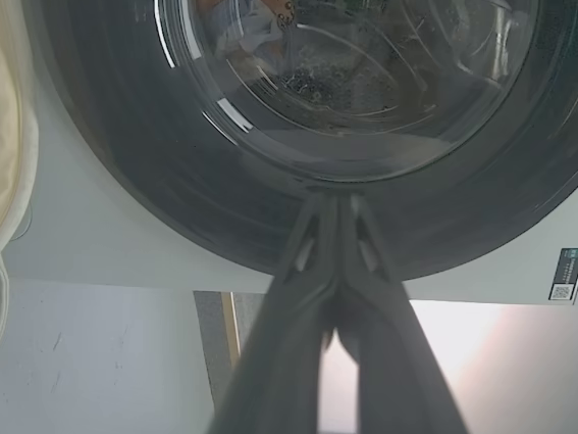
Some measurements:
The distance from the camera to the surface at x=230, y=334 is 1.673 metres.
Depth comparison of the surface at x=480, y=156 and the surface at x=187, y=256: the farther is the surface at x=187, y=256.
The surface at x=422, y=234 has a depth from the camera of 0.443 metres.
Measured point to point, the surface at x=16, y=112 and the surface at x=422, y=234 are 0.372 metres apart.
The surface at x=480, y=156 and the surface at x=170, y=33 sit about 0.292 metres from each other.
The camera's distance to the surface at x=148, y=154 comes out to 0.470 metres.
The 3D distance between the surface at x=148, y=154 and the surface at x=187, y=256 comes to 0.148 metres.
